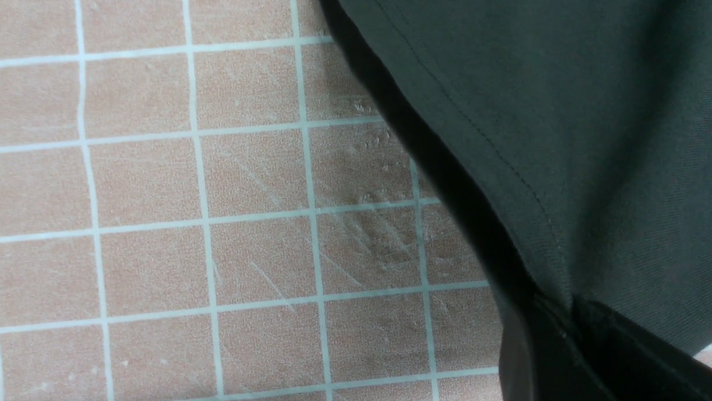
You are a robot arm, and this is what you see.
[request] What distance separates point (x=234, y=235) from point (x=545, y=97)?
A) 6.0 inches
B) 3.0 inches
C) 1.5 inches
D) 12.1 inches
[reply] A) 6.0 inches
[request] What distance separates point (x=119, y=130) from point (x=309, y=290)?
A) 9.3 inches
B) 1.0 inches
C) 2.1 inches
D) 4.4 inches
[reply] D) 4.4 inches
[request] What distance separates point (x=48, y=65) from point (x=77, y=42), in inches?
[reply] 0.7 inches.
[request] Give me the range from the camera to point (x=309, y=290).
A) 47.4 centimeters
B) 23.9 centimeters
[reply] B) 23.9 centimeters
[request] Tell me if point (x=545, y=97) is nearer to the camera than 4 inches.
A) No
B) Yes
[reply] A) No
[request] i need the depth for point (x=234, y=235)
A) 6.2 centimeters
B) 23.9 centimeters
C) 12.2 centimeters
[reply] B) 23.9 centimeters
